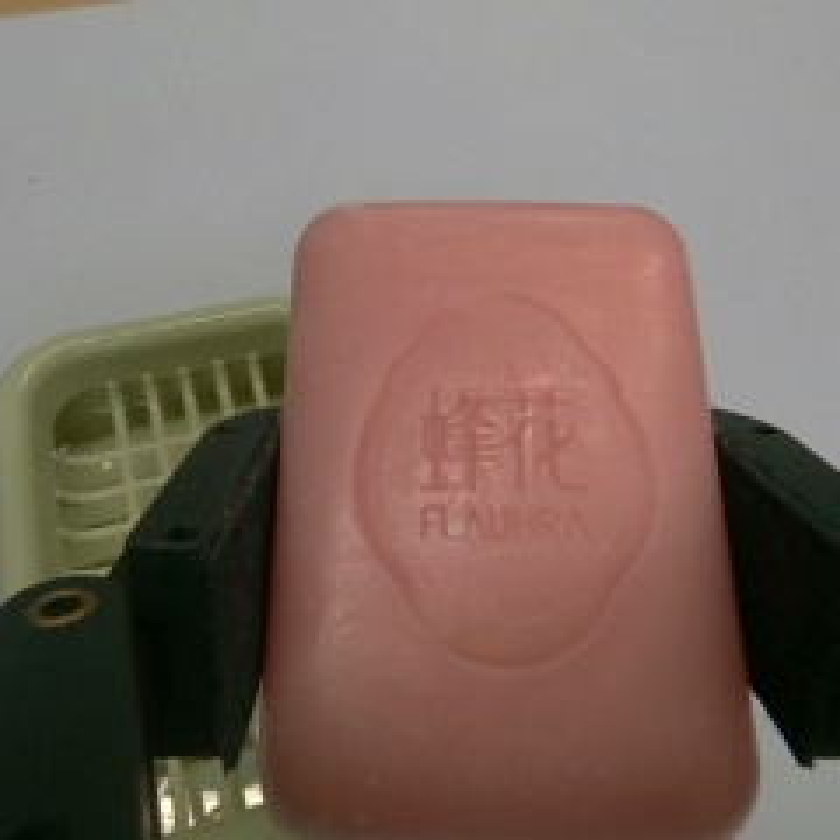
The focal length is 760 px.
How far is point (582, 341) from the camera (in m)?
0.081
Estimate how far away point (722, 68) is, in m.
0.313
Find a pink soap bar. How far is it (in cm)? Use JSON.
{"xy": [505, 684], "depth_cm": 7.0}
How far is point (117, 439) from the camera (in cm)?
18.7
